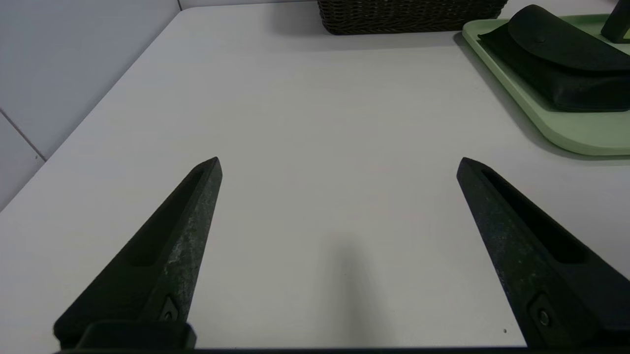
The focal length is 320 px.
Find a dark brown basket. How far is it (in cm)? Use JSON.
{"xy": [351, 16], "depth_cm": 41.0}
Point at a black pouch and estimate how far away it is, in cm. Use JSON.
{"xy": [574, 68], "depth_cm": 27.9}
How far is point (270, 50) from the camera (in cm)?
41.3
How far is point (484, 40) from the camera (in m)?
0.382
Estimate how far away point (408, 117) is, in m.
0.297
